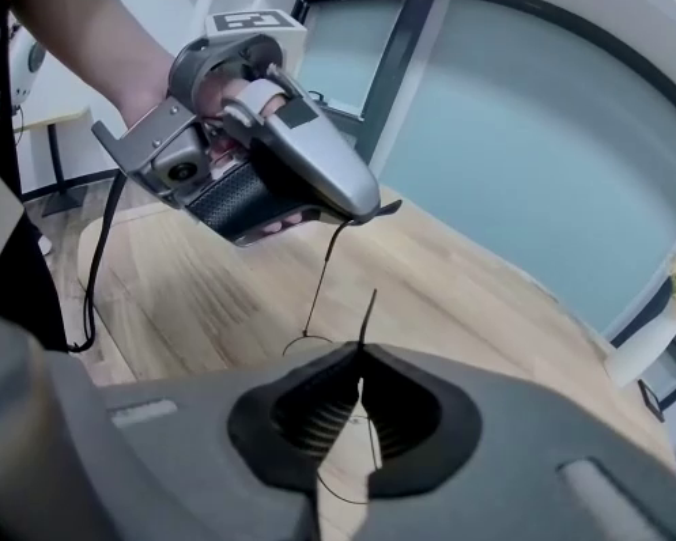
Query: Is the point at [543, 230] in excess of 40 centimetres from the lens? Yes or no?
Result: yes
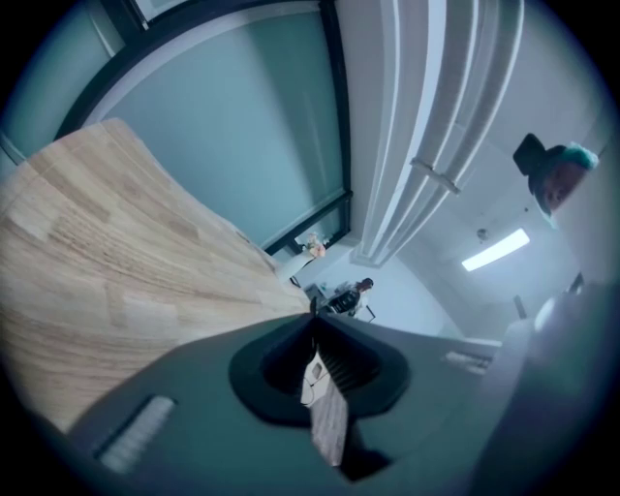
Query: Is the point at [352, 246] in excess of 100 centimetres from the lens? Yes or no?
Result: yes
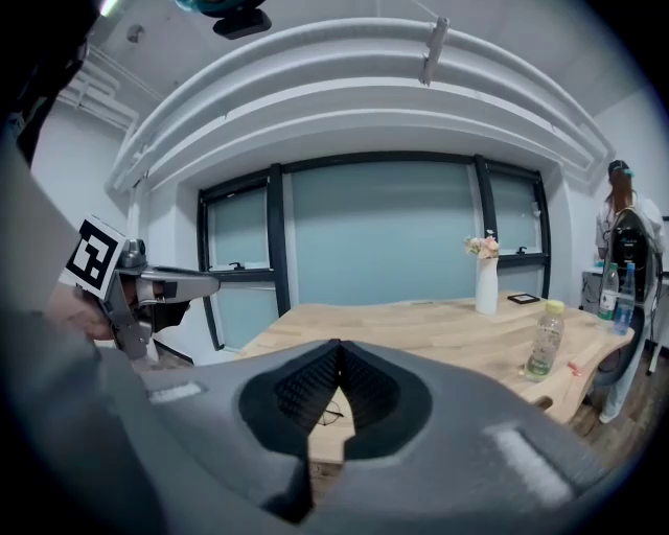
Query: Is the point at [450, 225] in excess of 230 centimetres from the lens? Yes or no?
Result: no
